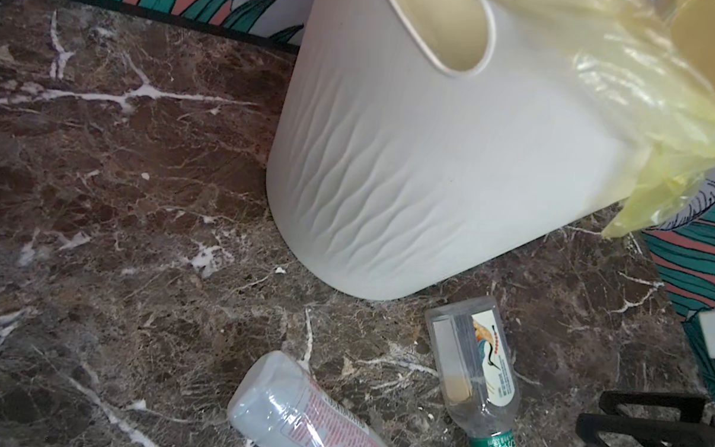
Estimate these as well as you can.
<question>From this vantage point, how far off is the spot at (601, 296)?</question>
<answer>553mm</answer>
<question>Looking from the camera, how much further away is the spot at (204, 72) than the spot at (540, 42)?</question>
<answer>279mm</answer>
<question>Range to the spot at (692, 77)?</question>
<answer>132mm</answer>
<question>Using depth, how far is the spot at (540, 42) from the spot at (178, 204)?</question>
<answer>306mm</answer>
